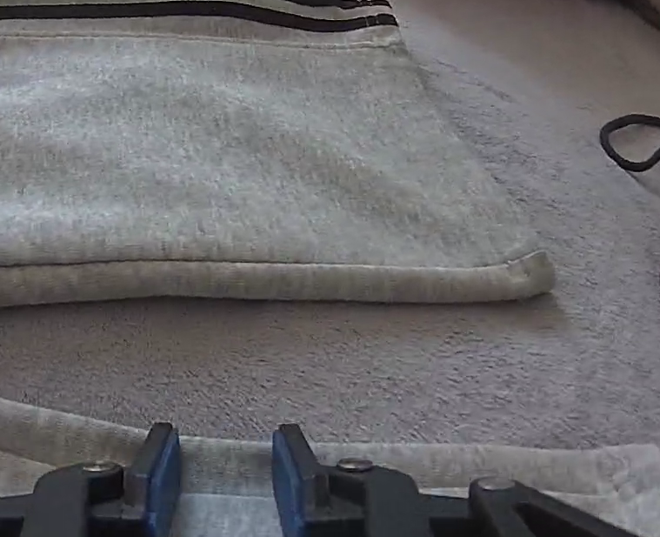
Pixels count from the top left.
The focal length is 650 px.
A string stretched from the spot at column 638, row 417 to the spot at column 408, row 71 would measure 20.9 cm.
Of the spot at column 638, row 417 and the spot at column 447, row 522, the more remote from the camera is the spot at column 638, row 417.
The distance between the camera and the spot at column 623, row 268 comes out to 27.5 cm.
Subtracting the depth of the spot at column 64, row 94 from that of the spot at column 371, row 38 gives 9.8 cm.
Comparing the spot at column 317, row 503 and the spot at column 408, row 71, the smaller distance from the camera belongs to the spot at column 317, row 503.
Measured in 3D, the distance from the spot at column 371, row 38 to the spot at column 447, row 522 is 30.7 cm.
The spot at column 317, row 503 and the spot at column 64, row 94 are 21.8 cm apart.
